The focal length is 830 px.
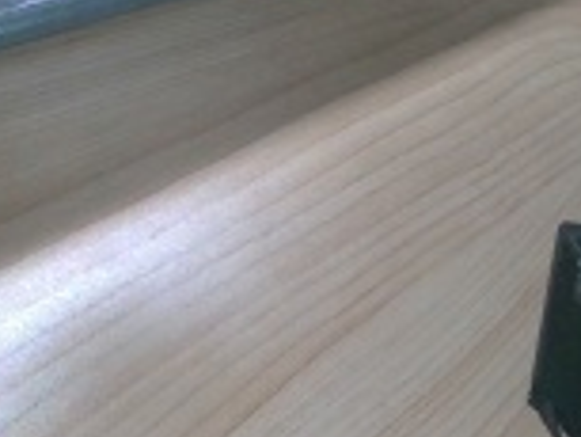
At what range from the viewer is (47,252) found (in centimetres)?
20.2

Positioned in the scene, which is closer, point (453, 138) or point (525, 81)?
point (453, 138)

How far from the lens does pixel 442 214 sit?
0.279 metres

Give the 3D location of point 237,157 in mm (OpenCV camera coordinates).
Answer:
(-17, -18, 251)

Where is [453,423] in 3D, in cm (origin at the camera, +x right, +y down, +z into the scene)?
(4.5, 5.7, 23.1)

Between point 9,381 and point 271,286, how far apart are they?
3.09 inches

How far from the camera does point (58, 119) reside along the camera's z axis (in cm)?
22.8

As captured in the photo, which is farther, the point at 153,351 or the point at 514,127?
the point at 514,127

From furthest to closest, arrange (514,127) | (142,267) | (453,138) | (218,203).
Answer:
(514,127)
(453,138)
(218,203)
(142,267)

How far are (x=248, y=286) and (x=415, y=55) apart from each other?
0.140 meters

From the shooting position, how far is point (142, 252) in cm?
21.6

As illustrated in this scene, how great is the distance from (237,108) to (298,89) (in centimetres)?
2.8

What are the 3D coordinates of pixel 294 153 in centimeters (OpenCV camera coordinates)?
(0.1, -2.0, 26.3)

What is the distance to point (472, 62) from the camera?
0.340 meters

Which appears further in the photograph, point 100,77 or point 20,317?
point 100,77

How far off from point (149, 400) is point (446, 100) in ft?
0.580

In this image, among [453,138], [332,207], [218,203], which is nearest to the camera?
[218,203]

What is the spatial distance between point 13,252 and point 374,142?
0.133 metres

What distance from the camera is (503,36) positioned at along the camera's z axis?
362 mm

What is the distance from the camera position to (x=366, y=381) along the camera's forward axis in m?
0.225

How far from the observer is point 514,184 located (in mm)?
308

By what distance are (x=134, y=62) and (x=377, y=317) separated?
0.106 metres

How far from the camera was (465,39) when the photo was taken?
347 millimetres
